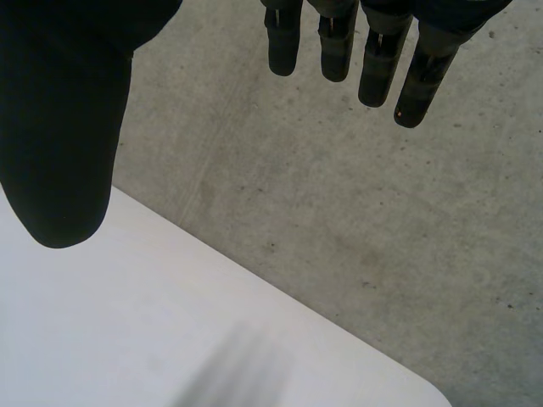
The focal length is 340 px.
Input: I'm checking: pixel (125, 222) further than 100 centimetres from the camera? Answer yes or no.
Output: no
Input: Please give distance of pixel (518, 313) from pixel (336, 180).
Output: They're about 40.6 centimetres apart.
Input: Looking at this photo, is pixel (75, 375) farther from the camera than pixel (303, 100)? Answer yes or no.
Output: no
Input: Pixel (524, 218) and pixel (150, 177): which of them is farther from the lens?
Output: My answer is pixel (150, 177).
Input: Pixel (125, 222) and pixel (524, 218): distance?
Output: Straight line: 74.0 centimetres.
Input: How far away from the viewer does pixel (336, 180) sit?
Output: Approximately 65.5 centimetres.
